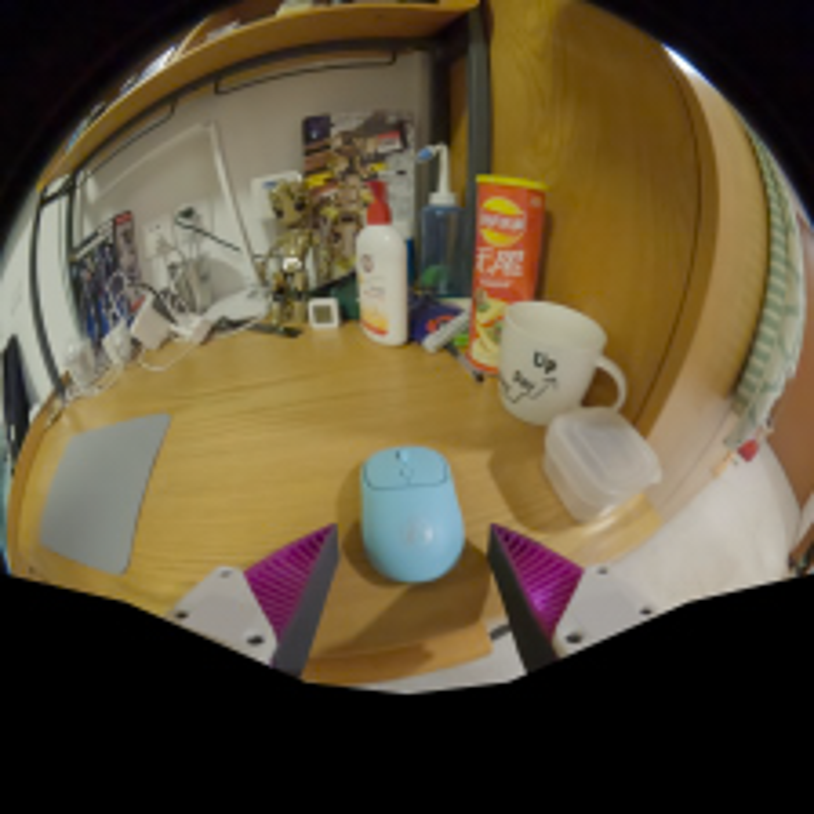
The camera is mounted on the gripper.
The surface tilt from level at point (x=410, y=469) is 9°.
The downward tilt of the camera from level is 40°.
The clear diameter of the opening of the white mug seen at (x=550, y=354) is 3.4 inches.
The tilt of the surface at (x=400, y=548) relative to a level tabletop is 13°.
